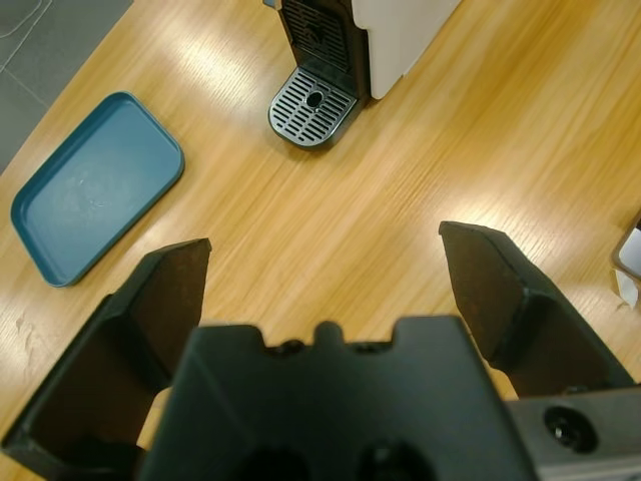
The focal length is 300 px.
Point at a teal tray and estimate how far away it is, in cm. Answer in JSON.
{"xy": [95, 184], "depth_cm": 38.3}
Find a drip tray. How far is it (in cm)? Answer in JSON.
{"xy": [312, 105], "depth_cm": 32.2}
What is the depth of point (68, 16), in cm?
154.5
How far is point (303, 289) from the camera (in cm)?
31.4
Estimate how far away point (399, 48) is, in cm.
28.7
